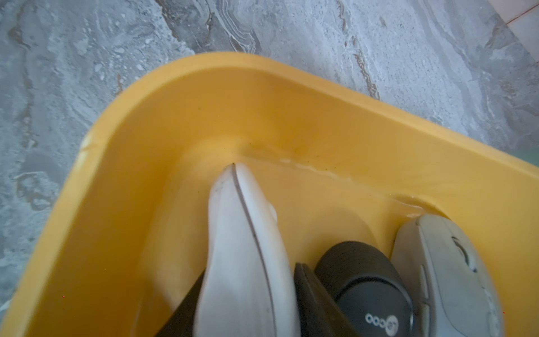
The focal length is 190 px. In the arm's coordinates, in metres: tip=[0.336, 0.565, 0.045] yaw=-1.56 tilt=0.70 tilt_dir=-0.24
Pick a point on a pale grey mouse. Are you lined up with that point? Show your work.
Pale grey mouse: pixel (443, 277)
Where the gripper would land if lowered vertically: (252, 261)
Offset right in the picture ~ 0.102 m
Offset up in the picture ~ -0.004 m
Picture right, in the arm's axes = (cos(yaw), sin(yaw)) = (cos(-1.56), sin(-1.56)) = (0.011, -1.000)
Picture up, in the arm's axes = (-sin(yaw), cos(yaw)) = (1.000, 0.011)
Move = offset right * picture right + offset up * picture up = 0.102 * (0.011, -1.000) + (-0.004) * (1.000, 0.011) = (-0.003, -0.102) m
Goal = tip + move = (0.336, 0.565) + (-0.003, -0.102) = (0.333, 0.463) m
Distance to move = sqrt((-0.003)**2 + (-0.102)**2) = 0.102 m
Lined up (within 0.02 m)? 0.102 >= 0.02, so no
